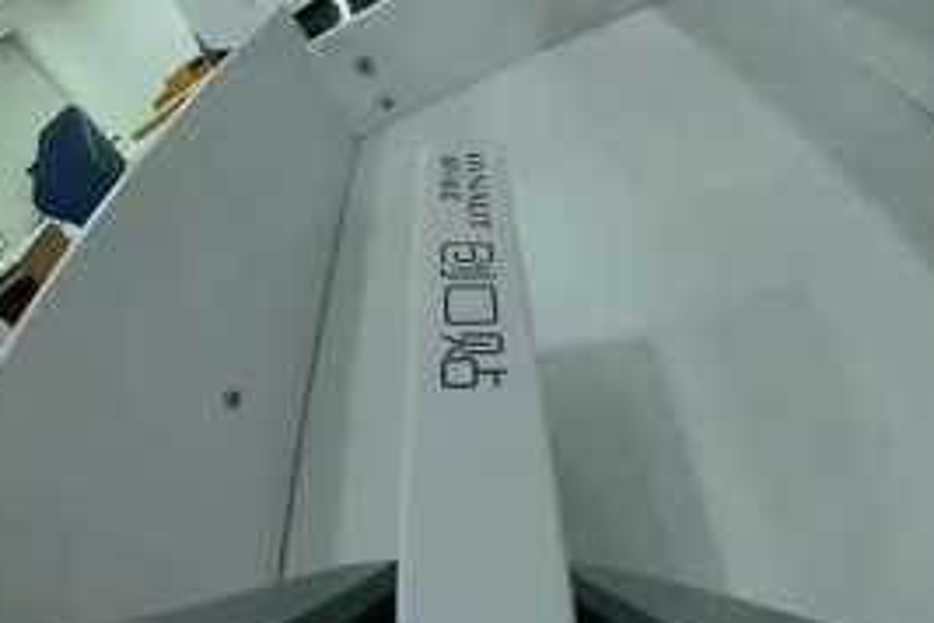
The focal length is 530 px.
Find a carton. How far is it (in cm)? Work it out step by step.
Pixel: (463, 428)
Edge pixels: (400, 514), (557, 514)
Size in pixels = 557 - 400 = 157 px
Physical size ~ 2.7 cm
Depth = focal length * physical size / size in pixels = 530 * 2.7 / 157 = 9.1 cm
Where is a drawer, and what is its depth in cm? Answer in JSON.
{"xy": [900, 393], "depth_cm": 11.8}
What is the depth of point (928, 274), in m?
0.13
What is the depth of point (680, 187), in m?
0.20
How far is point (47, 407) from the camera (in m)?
0.11
